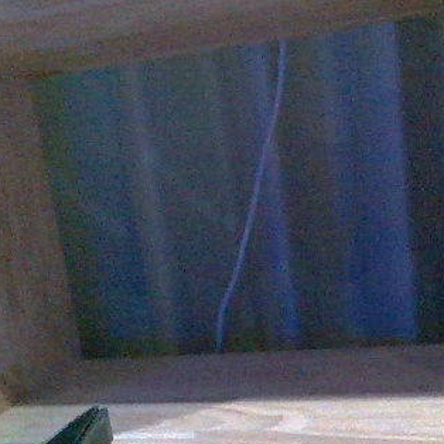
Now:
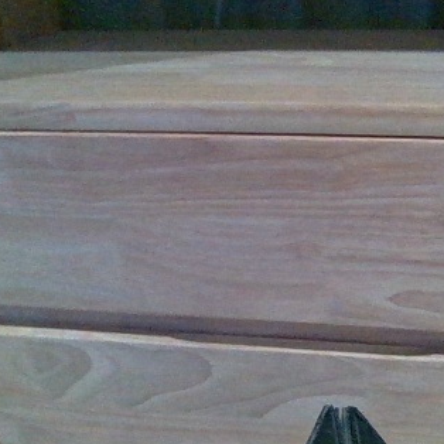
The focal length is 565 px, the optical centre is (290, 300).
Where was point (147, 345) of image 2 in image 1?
out of view
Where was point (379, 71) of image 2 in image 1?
[345, 443]
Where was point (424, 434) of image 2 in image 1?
out of view
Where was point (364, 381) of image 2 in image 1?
out of view
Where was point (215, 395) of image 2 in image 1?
out of view
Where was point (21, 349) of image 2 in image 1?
out of view
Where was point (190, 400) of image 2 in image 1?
out of view
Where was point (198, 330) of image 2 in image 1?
out of view
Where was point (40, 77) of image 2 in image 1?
out of view
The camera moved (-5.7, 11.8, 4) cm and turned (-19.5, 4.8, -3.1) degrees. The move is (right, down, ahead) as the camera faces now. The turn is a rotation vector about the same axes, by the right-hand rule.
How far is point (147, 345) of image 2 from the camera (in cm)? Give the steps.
Same point in image 1: out of view, so can't triangulate
Depth by eye ~ 42.0 cm
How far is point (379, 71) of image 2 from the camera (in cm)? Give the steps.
Same point in image 1: (345, 443)
Lens distortion: small
Corrected for the turn = (345, 443) rotated by (19.5, -4.8, 3.1) degrees = (294, 249)
Parallax in y = 249 - 71 = 178 px
Pixels from centre = 249 - 300 = -51 px
Depth = (focal length * move down - pixels from centre * move ahead) / parallax = (565 * 11.8 - (-51) * 4) / 178 = (6667 - (-204)) / 178 = 6871 / 178 = 38.6 cm
